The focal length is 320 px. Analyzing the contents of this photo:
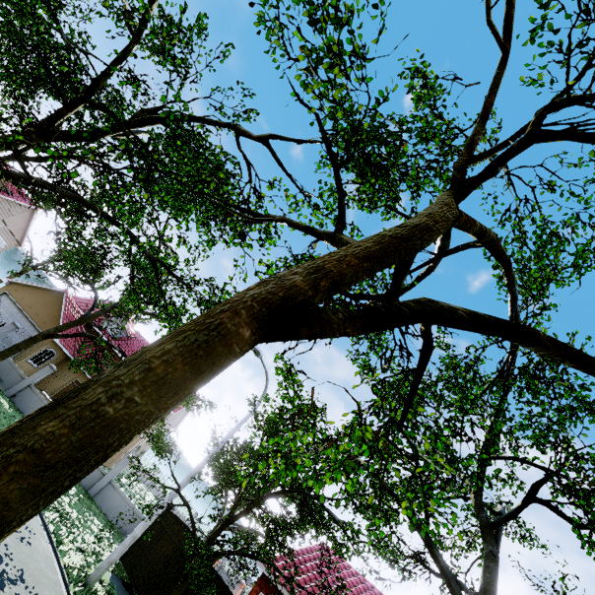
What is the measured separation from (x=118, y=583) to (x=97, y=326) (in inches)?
522

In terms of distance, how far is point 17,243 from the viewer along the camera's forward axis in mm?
34086

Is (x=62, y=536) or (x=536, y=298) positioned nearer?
(x=536, y=298)

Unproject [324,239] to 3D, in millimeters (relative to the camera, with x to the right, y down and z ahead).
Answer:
(485, -1038, 5684)

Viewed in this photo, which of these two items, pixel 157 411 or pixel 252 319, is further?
pixel 252 319

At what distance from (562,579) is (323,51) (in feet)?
81.9

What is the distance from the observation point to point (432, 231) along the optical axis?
3631 mm

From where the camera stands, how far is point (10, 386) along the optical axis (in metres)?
18.2

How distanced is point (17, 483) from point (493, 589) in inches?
430

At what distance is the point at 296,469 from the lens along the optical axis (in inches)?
201

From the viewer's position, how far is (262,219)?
7431 millimetres

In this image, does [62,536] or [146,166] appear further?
[62,536]

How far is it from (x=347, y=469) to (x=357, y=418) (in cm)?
85

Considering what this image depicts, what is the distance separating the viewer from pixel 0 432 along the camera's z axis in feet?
5.75

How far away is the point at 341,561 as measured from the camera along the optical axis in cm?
1929

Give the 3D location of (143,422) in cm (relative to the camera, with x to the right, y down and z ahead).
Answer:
(-95, 76, 193)

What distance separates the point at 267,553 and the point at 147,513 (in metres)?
3.69

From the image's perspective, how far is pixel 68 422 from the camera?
1.73 metres

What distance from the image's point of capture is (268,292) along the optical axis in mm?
2498

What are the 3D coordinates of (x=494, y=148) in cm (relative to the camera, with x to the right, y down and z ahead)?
(372, -282, 596)

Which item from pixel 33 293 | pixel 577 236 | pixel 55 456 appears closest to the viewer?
pixel 55 456

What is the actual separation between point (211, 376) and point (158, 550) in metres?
15.6

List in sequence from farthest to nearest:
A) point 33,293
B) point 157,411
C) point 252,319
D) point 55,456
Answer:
point 33,293
point 252,319
point 157,411
point 55,456
